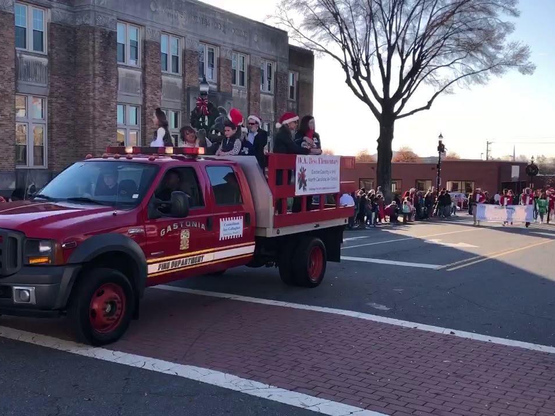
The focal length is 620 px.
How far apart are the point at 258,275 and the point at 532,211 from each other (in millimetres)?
21279

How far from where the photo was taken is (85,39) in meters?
23.6

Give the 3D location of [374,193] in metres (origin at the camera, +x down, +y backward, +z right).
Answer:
(-0.68, -29.82, 4.67)

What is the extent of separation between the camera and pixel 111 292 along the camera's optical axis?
6.79 meters

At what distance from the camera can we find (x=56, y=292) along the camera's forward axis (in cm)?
617

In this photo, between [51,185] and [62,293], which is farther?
[51,185]

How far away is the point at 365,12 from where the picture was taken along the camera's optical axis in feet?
103

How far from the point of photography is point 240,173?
887 centimetres

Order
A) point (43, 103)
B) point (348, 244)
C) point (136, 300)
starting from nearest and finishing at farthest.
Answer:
point (136, 300), point (348, 244), point (43, 103)

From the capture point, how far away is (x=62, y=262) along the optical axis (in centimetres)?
624

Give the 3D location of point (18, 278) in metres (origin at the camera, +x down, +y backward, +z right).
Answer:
(0.69, -6.16, -2.56)

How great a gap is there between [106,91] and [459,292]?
58.8 ft

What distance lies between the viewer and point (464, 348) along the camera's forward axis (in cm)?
714

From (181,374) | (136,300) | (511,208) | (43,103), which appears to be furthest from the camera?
(511,208)

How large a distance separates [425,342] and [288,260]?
320 centimetres

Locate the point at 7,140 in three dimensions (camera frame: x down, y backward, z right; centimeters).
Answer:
(-231, -2139, -925)

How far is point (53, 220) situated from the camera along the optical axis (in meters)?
6.43

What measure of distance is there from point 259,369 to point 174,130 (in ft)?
77.0

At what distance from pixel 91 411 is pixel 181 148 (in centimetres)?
415

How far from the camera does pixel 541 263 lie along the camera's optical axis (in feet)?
47.6

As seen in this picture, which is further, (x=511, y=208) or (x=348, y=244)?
(x=511, y=208)

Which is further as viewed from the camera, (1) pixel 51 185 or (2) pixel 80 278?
(1) pixel 51 185

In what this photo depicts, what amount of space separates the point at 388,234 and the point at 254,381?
16.3 m
